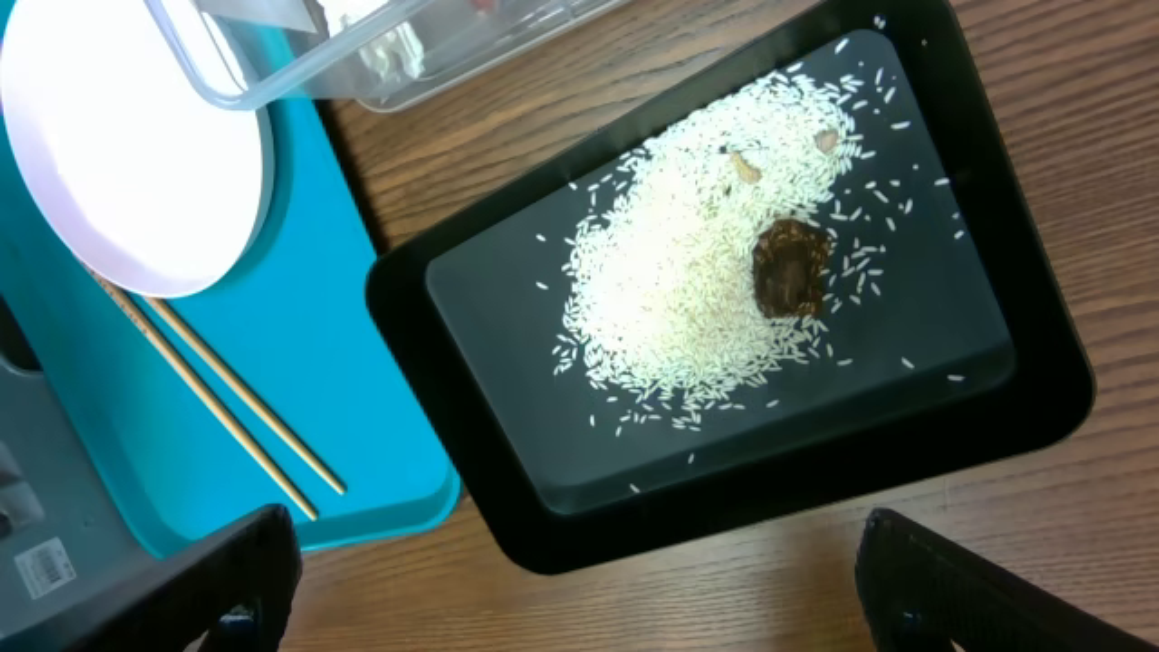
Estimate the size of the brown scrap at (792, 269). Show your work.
Actual size ≈ 4.3 cm
Edge pixels: (792, 220), (792, 316)
Size in pixels = 316 − 220 = 96 px
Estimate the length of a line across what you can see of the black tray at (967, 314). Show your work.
Actual size ≈ 27.0 cm
Edge pixels: (429, 416), (1018, 192)
Size in pixels = √((1018 − 429)² + (416 − 192)²) = 630 px
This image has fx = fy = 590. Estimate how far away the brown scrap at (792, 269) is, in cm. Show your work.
Distance = focal length × actual size ÷ size in pixels = 590 × 4.3 ÷ 96 = 26.4 cm
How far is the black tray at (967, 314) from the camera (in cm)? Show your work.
Distance = focal length × actual size ÷ size in pixels = 590 × 27.0 ÷ 630 = 25.3 cm
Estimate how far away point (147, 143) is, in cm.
34.4
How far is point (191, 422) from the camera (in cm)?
40.8
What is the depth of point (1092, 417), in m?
0.25
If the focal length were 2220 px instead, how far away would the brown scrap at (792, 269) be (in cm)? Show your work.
Distance = focal length × actual size ÷ size in pixels = 2220 × 4.3 ÷ 96 = 99.4 cm
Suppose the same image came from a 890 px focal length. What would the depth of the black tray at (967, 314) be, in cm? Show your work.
Distance = focal length × actual size ÷ size in pixels = 890 × 27.0 ÷ 630 = 38.1 cm
